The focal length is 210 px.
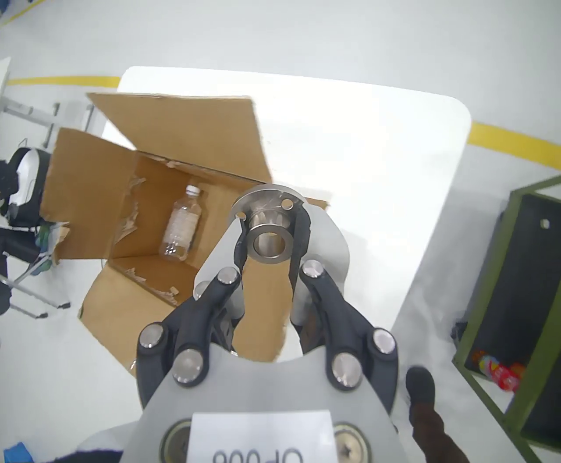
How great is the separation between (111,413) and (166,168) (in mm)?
2063

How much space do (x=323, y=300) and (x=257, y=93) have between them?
0.54 metres

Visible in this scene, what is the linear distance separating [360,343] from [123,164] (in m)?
0.47

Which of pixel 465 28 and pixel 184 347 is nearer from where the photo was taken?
pixel 184 347

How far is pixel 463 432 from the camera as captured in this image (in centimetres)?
75.2

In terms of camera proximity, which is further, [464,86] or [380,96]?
[464,86]

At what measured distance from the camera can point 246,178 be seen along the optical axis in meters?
0.31

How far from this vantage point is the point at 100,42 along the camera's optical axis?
1.76 meters

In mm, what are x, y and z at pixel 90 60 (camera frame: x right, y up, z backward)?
(-1659, 1529, -1787)

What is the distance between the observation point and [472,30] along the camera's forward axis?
0.80 meters

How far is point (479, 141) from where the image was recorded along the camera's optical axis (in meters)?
0.80

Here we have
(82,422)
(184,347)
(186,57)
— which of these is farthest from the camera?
(82,422)

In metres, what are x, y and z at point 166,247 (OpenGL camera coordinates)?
(-0.248, -0.052, -0.498)

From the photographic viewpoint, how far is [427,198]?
0.35 meters

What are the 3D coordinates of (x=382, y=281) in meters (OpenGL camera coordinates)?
(0.204, -0.104, -0.378)

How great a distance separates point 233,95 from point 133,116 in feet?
0.95

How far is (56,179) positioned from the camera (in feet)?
1.05

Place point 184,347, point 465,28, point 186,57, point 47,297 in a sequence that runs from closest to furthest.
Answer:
1. point 184,347
2. point 465,28
3. point 186,57
4. point 47,297

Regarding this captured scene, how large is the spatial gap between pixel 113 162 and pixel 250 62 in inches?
46.16

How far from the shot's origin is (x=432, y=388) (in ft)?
2.59

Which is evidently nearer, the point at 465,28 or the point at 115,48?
the point at 465,28

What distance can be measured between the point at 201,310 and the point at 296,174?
0.40 meters

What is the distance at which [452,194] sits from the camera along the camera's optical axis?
0.83 metres
